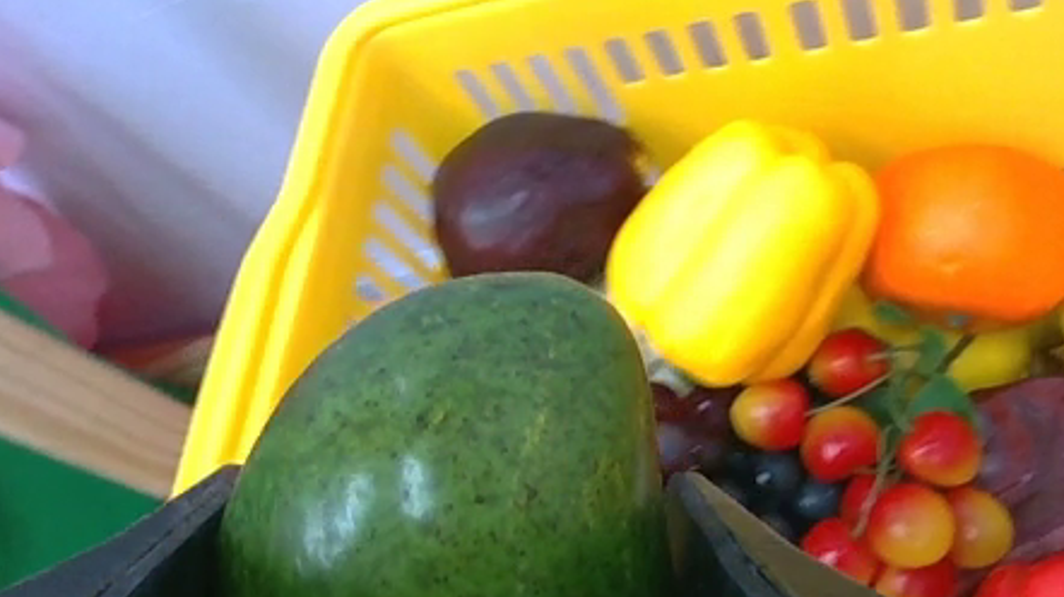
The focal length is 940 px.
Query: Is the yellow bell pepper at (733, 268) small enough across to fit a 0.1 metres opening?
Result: yes
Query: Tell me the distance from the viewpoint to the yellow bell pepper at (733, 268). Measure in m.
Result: 0.295 metres from the camera.
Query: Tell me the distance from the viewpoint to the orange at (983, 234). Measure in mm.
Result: It's about 301 millimetres away.
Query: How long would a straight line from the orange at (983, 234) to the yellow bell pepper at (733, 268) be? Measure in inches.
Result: roughly 3.3 inches
